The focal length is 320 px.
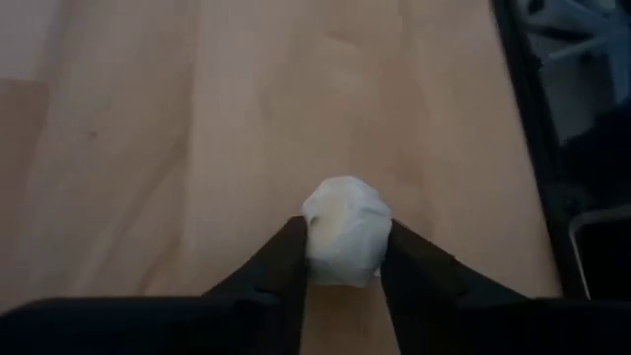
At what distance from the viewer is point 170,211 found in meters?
0.104

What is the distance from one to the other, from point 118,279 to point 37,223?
30 millimetres

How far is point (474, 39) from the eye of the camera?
0.537 feet

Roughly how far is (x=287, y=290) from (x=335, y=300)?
1.83 inches

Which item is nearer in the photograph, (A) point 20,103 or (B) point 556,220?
(A) point 20,103

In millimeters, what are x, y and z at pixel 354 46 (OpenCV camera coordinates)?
(16, -61, 144)

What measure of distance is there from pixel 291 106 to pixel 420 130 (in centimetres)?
5.6

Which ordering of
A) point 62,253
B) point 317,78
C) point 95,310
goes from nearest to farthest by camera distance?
point 95,310
point 62,253
point 317,78

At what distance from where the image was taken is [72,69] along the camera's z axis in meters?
0.112

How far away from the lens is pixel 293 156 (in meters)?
0.120

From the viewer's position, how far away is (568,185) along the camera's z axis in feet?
0.468

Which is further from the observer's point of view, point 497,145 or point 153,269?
point 497,145

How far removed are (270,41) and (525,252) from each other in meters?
0.137

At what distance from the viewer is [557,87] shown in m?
0.163

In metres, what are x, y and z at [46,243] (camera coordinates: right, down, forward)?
(-0.081, 0.018, 0.094)

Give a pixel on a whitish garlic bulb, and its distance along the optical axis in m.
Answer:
[345,229], 0.090 m

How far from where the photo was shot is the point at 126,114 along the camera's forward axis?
11.1cm

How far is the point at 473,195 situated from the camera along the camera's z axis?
133mm
